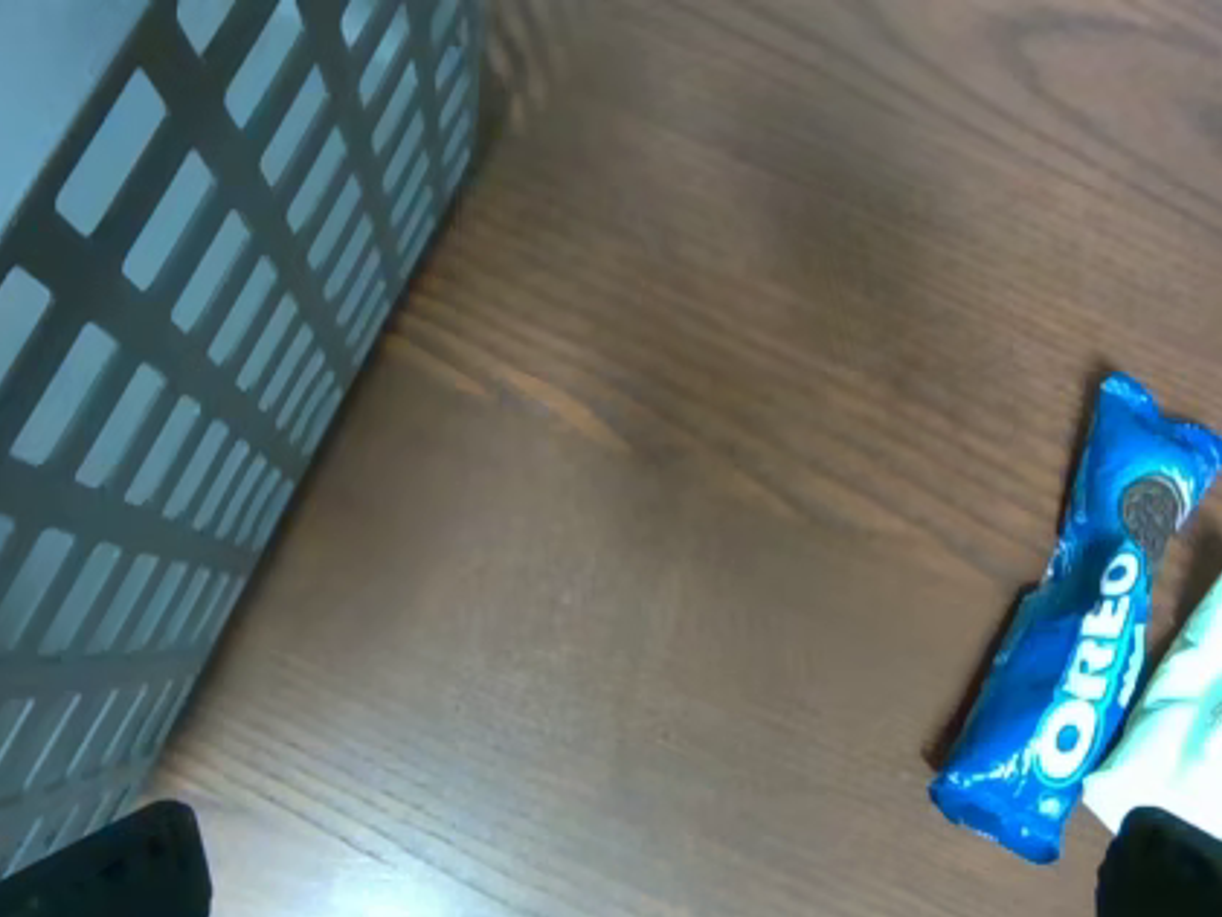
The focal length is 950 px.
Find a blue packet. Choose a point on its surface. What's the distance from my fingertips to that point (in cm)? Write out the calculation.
Where the fingertips would meet: pixel (638, 857), depth ≈ 9.5 cm
Blue packet: pixel (1069, 657), depth ≈ 34.4 cm
Ahead = object depth - fingertip depth = 34.4 - 9.5 = 24.9 cm
Right of the fingertips ≈ 15.5 cm
Down from the fingertips ≈ 1.5 cm
Total distance = √(ahead² + right² + down²) = √(24.9² + 15.5² + 1.5²) = 29.4 cm
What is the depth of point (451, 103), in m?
0.30
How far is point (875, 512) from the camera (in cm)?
38.9
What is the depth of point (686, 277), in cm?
39.9
